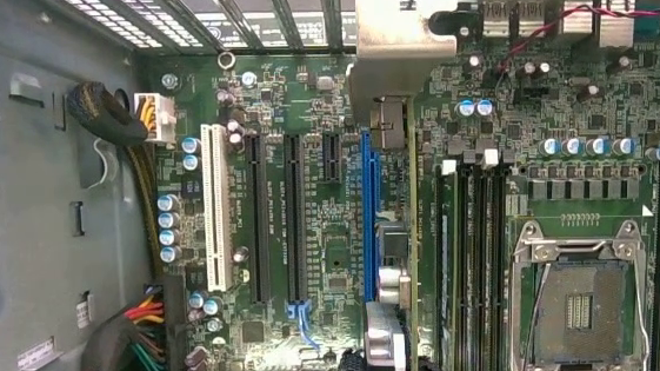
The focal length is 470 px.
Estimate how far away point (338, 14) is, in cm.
19.7
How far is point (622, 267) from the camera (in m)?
0.256
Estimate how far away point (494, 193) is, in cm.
24.8
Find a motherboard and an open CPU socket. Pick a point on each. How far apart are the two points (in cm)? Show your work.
Motherboard: pixel (313, 105), depth ≈ 24.7 cm
Open CPU socket: pixel (580, 310), depth ≈ 25.9 cm
Offset in the image plane ≈ 18.6 cm
Depth offset = 25.9 − 24.7 = 1.2 cm
Distance = √(offset in the image plane² + depth offset²) = √(18.6² + 1.2²) = 18.6 cm
